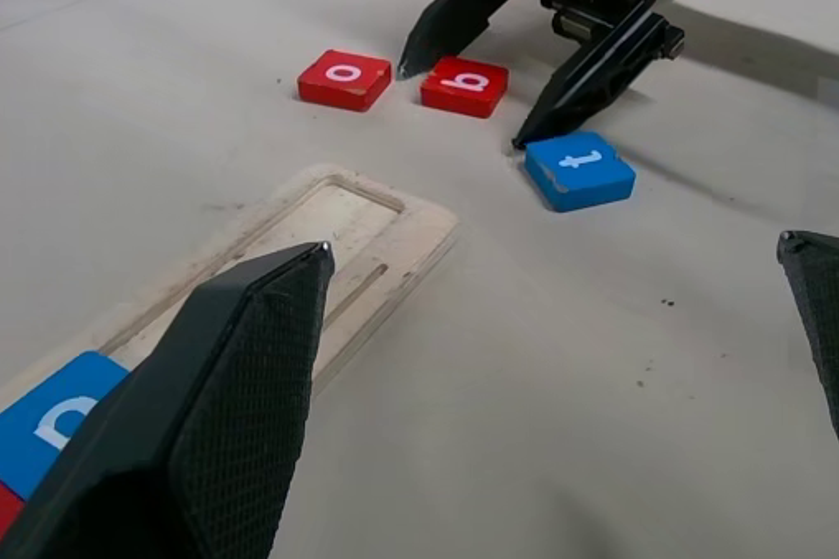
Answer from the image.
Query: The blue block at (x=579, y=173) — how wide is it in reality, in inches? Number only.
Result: 1.3
